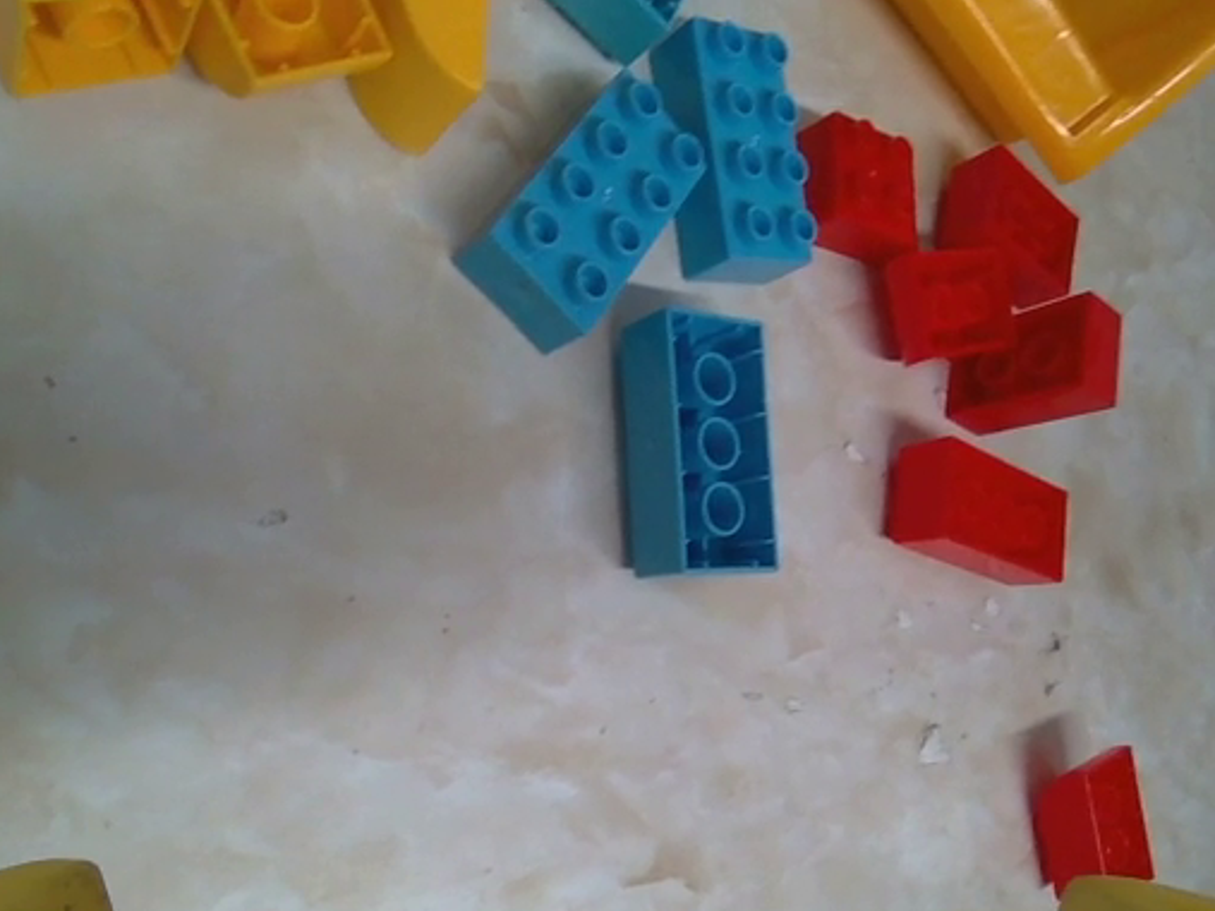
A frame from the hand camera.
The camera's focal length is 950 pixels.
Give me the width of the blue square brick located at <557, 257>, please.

About 3.0 cm

